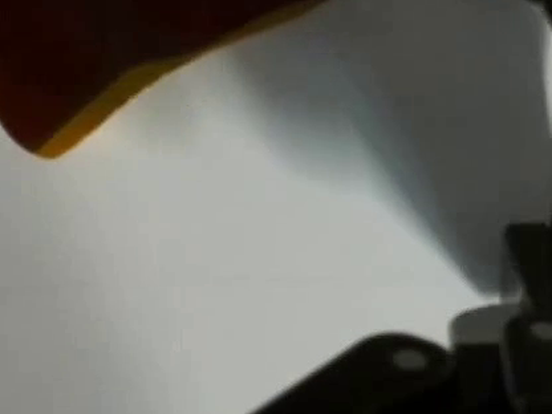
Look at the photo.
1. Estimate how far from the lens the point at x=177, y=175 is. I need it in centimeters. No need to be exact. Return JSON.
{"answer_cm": 17}
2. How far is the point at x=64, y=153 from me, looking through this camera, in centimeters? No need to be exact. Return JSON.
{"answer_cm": 17}
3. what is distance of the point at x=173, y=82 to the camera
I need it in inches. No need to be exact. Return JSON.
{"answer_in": 6}
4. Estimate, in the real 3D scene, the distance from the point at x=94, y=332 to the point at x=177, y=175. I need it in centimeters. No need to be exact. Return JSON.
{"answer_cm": 3}
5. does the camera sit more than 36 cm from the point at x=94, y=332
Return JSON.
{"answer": false}
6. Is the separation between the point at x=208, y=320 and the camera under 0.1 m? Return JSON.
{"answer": false}
